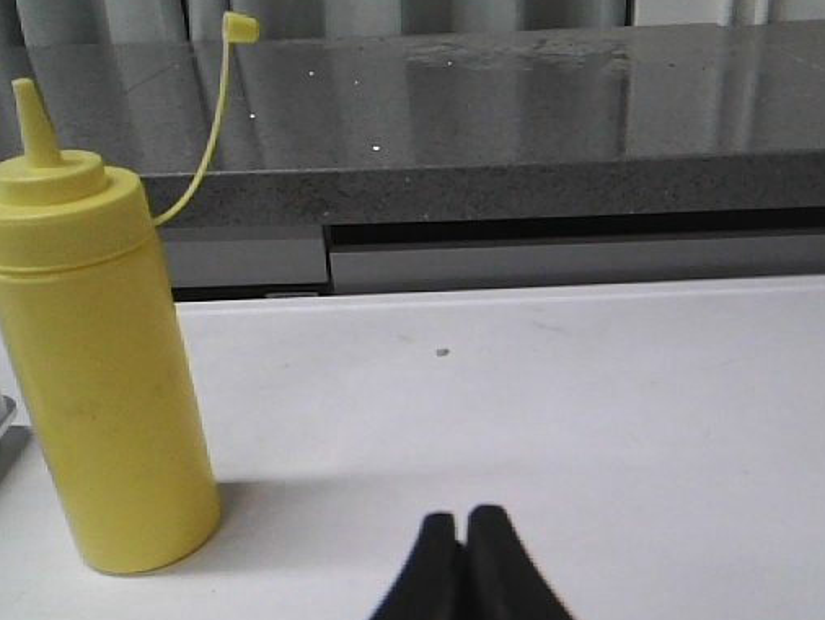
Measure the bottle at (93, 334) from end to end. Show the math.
True span ≈ 19.9 cm
Edge pixels: (15, 82), (165, 563)
Apparent span = √((165 − 15)² + (563 − 82)²) = 504 px
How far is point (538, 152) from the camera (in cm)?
56.1
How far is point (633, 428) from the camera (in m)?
0.43
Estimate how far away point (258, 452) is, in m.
0.42
